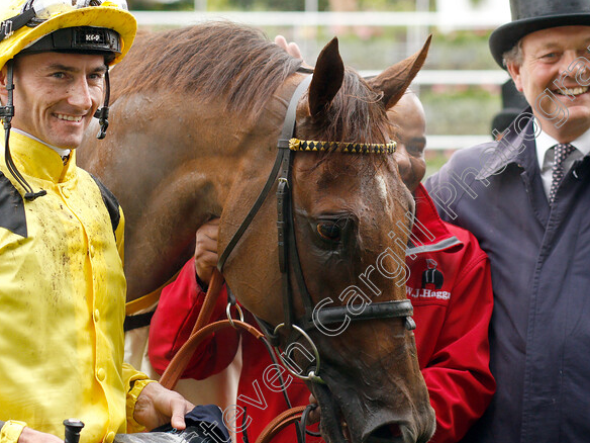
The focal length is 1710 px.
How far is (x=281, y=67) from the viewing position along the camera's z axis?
186 inches

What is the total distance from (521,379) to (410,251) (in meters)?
0.54

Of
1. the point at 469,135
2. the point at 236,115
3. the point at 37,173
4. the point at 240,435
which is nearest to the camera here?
the point at 37,173

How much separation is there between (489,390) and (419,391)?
900 mm

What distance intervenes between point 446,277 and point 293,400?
0.60 m

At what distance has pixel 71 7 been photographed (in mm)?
3733

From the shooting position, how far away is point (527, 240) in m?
5.33

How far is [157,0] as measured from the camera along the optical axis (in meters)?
27.0

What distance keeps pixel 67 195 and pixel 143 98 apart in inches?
43.2

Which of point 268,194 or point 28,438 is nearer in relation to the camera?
point 28,438

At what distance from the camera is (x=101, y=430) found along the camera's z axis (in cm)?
365

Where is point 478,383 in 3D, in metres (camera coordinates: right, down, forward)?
(0.53, 0.47, 4.97)

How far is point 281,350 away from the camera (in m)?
4.65

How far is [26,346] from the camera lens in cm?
349

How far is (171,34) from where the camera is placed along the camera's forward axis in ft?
17.1

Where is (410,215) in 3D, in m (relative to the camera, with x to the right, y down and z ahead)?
(0.30, -0.01, 4.47)

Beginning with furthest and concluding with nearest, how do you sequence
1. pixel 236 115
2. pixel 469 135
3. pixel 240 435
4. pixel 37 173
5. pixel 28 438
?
1. pixel 469 135
2. pixel 240 435
3. pixel 236 115
4. pixel 37 173
5. pixel 28 438

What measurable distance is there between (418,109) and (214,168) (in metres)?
1.63

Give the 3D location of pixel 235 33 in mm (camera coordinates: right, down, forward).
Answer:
(-172, -545, 4975)

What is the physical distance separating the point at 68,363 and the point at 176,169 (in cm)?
136

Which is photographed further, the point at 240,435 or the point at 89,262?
the point at 240,435

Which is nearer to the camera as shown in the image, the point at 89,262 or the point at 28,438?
the point at 28,438

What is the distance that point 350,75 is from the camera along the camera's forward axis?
453 centimetres
